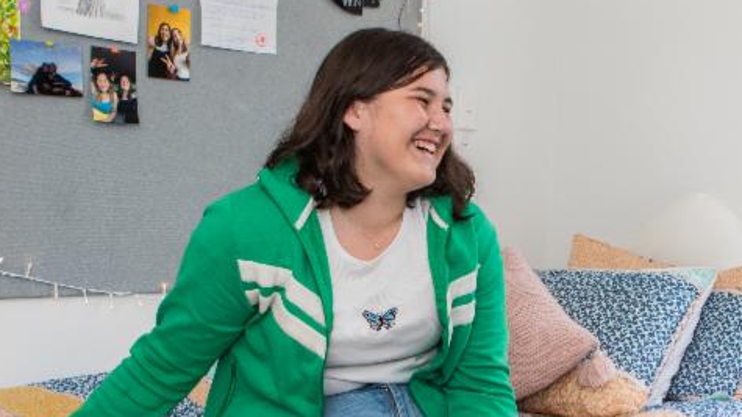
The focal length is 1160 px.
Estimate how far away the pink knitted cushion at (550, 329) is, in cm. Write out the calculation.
Edge pixels: (518, 253), (518, 402)
Real size ≈ 30.2 cm
Size in the image = 402 − 253 = 149 px
Distance = focal length × real size ÷ size in the image = 1160 × 30.2 ÷ 149 = 235.1 cm
